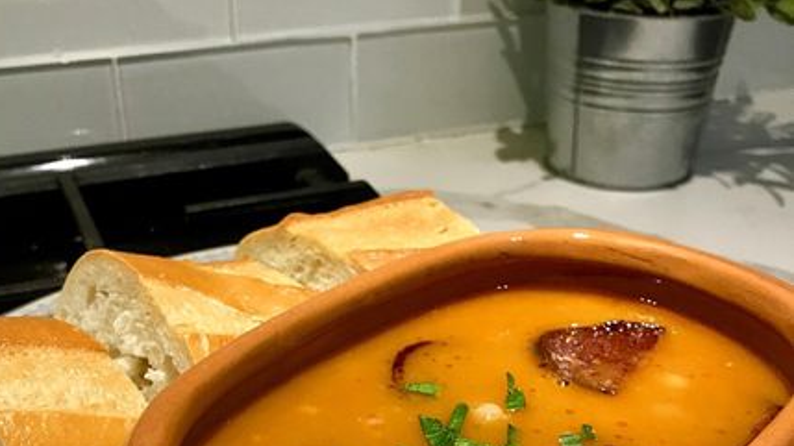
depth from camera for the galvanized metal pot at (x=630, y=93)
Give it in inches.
Around 33.4 in.
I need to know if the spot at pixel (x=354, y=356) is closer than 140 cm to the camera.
Yep.
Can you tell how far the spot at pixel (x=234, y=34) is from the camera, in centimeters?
Close to 86.9 cm.
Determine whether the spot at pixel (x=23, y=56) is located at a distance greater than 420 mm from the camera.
Yep.
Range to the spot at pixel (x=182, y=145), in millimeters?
Around 872 mm.
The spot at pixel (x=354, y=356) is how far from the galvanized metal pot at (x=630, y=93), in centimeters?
About 34.8 cm.
